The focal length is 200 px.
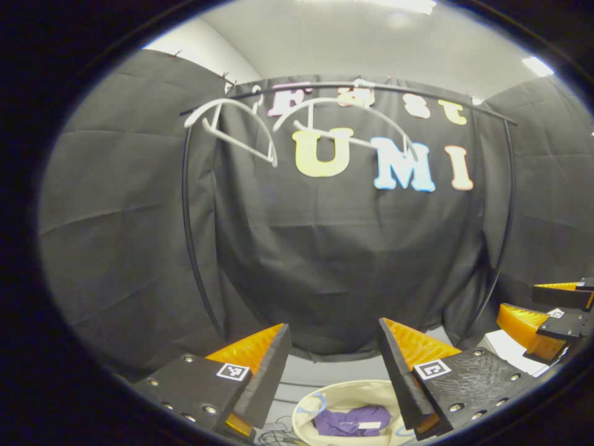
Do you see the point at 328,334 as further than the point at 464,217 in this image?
Yes

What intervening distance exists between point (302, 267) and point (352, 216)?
319mm

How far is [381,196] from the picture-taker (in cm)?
75.1

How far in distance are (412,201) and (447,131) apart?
485 mm

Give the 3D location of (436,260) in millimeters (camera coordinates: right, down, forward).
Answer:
(594, 186, 683)

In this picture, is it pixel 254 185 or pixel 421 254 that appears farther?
pixel 254 185

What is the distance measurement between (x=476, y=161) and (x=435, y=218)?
433 mm

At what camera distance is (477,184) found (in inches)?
24.76

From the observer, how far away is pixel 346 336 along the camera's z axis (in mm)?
810

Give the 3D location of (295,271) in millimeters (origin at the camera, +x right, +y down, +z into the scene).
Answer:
(-10, 233, 816)

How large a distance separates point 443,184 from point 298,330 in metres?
1.063

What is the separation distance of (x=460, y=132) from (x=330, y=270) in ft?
3.317

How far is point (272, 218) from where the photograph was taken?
34.47 inches

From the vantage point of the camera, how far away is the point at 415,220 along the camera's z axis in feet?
2.311

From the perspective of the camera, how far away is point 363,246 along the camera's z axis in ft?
2.430

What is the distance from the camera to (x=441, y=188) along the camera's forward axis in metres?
0.693

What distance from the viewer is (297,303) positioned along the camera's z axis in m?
0.837

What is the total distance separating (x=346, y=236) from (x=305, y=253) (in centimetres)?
19.1

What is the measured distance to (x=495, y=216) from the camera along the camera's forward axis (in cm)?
55.8

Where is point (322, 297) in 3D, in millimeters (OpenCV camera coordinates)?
(100, 368, 798)
